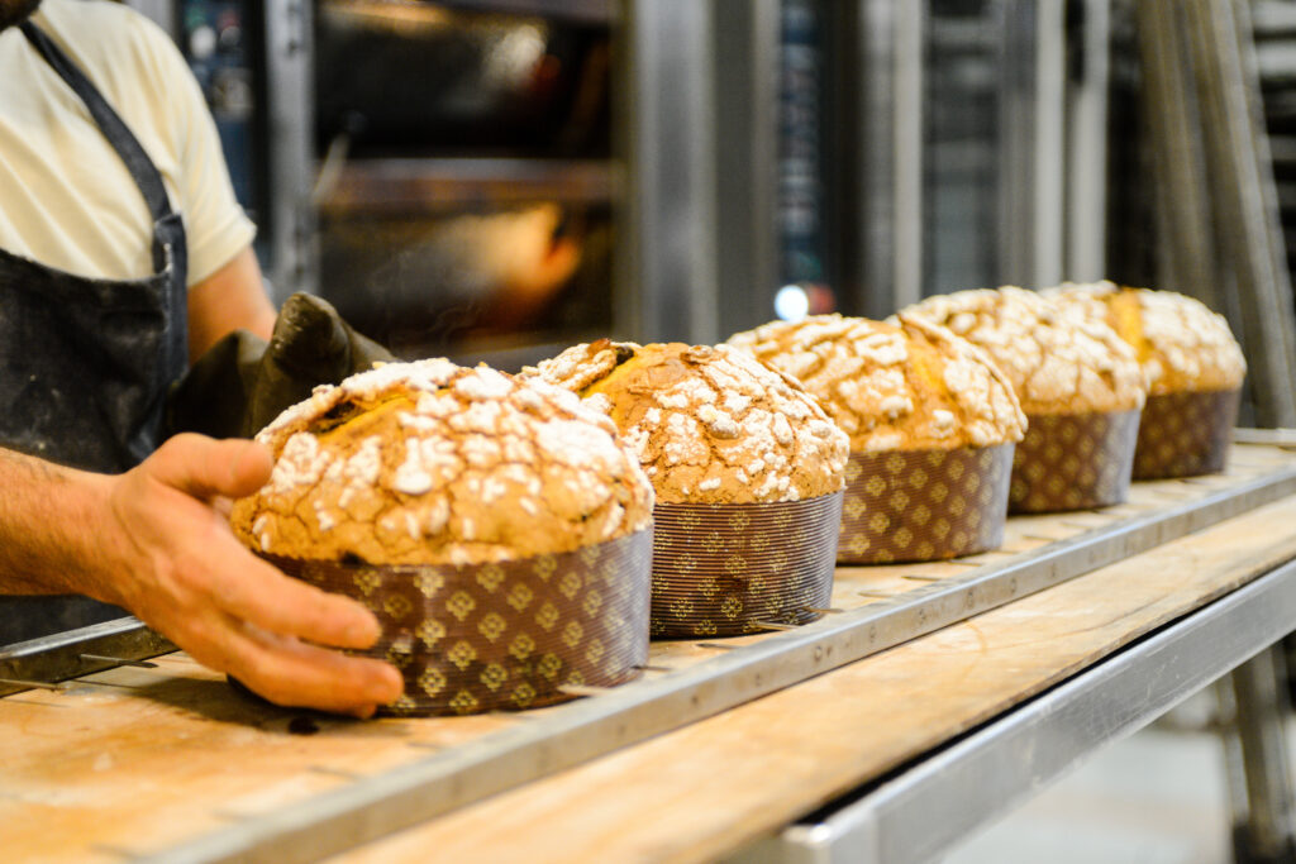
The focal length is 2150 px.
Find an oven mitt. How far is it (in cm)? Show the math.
Position in the image: (268, 371)
Opposite edges: (167, 420), (355, 332)
Apparent size = √((355 - 167)² + (420 - 332)²) = 208 px
Physical size ≈ 12.7 cm
Depth = focal length · physical size / apparent size = 2150 · 12.7 / 208 = 131.3 cm
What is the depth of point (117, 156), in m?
1.68
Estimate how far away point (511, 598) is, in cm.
109.7
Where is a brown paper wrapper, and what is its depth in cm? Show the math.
Position in the image: (503, 625)
Opposite edges: (272, 562), (646, 619)
Apparent size = √((646 - 272)² + (619 - 562)²) = 378 px
Physical size ≈ 19.5 cm
Depth = focal length · physical size / apparent size = 2150 · 19.5 / 378 = 110.9 cm
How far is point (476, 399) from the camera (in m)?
1.15
